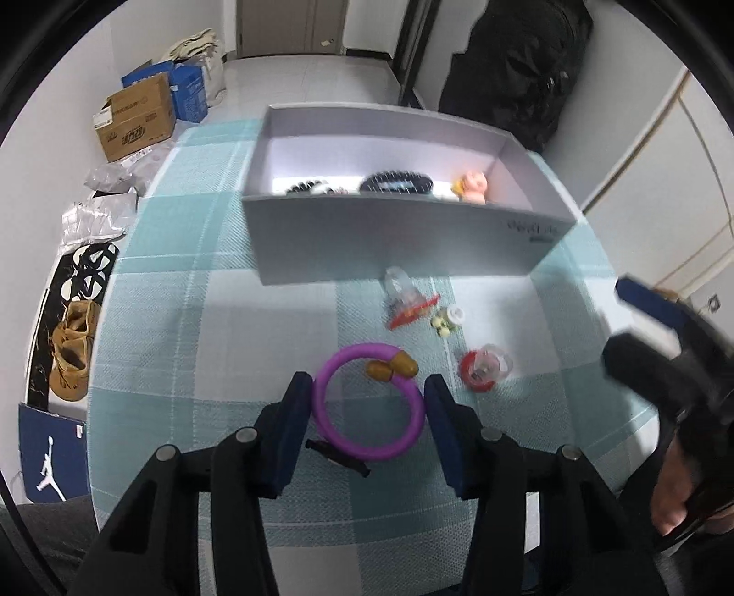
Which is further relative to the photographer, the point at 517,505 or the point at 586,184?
the point at 586,184

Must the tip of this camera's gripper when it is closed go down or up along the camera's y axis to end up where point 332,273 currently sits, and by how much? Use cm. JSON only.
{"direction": "up", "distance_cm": 5.6}

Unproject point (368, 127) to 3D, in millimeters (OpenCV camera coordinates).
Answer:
(1, -125, 161)

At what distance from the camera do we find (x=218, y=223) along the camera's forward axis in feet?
0.531

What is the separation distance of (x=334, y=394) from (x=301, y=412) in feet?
0.104

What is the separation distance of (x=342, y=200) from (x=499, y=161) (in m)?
0.166

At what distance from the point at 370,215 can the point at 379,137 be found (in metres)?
0.099

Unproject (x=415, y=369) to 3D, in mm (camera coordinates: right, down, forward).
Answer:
(21, 25, 118)

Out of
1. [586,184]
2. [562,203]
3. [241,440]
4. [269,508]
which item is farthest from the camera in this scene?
[586,184]

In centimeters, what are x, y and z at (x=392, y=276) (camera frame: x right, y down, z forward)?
(1.4, -1.9, 15.1)

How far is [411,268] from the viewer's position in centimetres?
15.6

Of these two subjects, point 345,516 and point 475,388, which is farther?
point 475,388

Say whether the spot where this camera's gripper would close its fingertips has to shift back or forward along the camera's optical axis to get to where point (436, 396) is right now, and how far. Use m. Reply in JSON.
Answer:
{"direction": "back", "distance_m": 0.030}

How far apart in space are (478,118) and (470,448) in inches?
21.42

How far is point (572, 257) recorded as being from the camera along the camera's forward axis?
0.681 feet

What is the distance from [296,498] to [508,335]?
14.8 centimetres

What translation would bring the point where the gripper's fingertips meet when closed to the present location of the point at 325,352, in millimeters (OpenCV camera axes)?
(-20, -15, 7)

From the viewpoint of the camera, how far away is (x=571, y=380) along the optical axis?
0.498 feet

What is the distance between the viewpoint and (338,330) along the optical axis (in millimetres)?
144

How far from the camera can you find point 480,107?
1.246 feet

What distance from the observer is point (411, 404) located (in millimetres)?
117

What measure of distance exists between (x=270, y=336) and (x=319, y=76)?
6.011 feet

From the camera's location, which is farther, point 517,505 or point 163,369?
point 163,369

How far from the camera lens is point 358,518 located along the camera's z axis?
0.340 feet

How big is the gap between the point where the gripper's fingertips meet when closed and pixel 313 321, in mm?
43

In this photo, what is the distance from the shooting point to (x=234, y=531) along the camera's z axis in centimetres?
4.2

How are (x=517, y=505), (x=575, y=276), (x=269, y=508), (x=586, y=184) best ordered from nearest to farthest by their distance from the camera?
(x=517, y=505) < (x=269, y=508) < (x=575, y=276) < (x=586, y=184)
